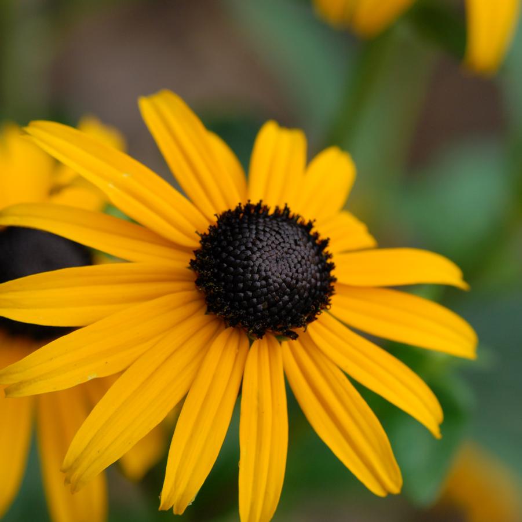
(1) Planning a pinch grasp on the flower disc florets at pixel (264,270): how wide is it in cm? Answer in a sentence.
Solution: Measured across, the flower disc florets at pixel (264,270) comes to 1.7 centimetres.
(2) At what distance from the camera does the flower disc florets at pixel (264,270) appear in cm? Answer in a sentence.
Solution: The flower disc florets at pixel (264,270) lies at roughly 12.9 centimetres from the camera.
